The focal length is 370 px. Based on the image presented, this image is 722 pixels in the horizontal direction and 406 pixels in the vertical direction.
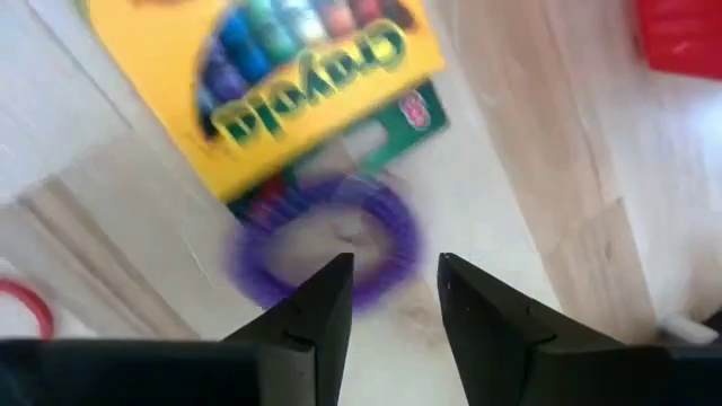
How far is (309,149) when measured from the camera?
0.097 metres

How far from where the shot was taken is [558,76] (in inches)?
4.83

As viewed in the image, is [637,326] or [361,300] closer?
[361,300]

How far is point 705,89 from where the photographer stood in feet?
0.472

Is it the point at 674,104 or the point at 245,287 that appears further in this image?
the point at 674,104

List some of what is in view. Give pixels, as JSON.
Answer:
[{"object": "purple band", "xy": [328, 241]}]

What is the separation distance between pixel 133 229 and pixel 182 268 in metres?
0.016

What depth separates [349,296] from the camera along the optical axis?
0.089m

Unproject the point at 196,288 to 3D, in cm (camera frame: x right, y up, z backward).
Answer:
(-4.7, -2.4, -10.5)

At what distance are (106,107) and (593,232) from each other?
169 millimetres

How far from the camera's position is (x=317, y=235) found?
111 mm

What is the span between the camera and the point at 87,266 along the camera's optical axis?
0.095 metres

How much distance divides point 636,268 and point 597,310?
0.084 feet

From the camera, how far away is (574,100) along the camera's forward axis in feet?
0.417

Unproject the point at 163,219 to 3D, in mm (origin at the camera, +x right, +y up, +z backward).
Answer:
(-53, -4, -98)

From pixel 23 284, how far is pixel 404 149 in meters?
0.107

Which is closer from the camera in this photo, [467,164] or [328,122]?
[328,122]

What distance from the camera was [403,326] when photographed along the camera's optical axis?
0.130 meters
